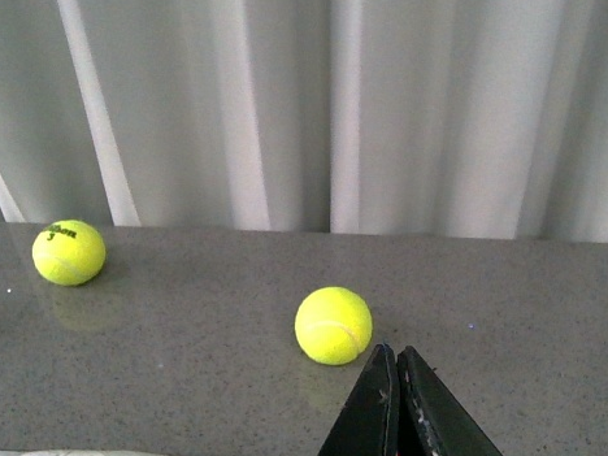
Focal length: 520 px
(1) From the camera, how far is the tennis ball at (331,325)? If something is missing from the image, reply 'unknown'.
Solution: It's 16.7 inches away.
